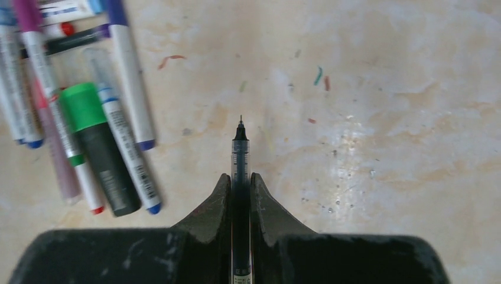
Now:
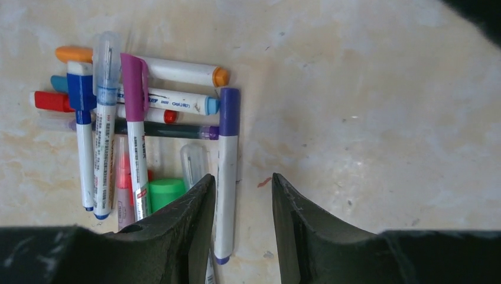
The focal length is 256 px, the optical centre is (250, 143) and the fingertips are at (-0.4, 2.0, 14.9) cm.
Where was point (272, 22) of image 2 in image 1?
out of view
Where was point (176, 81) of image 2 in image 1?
out of view
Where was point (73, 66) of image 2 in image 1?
out of view
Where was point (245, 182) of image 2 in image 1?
[146, 69]
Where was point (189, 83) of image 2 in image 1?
out of view
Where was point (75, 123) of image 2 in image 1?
out of view
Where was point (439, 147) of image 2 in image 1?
out of view
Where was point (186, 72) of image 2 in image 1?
out of view
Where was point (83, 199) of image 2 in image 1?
[12, 131]
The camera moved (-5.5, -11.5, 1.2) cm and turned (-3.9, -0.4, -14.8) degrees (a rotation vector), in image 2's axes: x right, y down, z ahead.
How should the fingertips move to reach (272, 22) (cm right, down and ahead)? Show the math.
Same point in image 1: out of view, so can't triangulate
Depth ≈ 15.8 cm
Right of the camera = (x - centre x) × depth / focal length = (272 - 250) × 15.8 / 256 = 1.4 cm
Down from the camera = (y - centre y) × depth / focal length = (22 - 143) × 15.8 / 256 = -7.5 cm
Offset = (right, down, depth) - fingertips = (1.4, -7.5, 15.8) - (-0.4, 2.0, 14.9) = (1.8, -9.5, 0.9) cm
Would the fingertips close on that exact spot? no
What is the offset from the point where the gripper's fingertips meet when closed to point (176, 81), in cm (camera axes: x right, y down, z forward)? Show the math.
Same point in image 1: out of view, so can't triangulate
Depth ≈ 16.7 cm
Right of the camera = (x - centre x) × depth / focal length = (176 - 250) × 16.7 / 256 = -4.8 cm
Down from the camera = (y - centre y) × depth / focal length = (81 - 143) × 16.7 / 256 = -4.0 cm
Offset = (right, down, depth) - fingertips = (-4.8, -4.0, 16.7) - (-0.4, 2.0, 14.9) = (-4.4, -6.0, 1.8) cm
Would the fingertips close on that exact spot? no
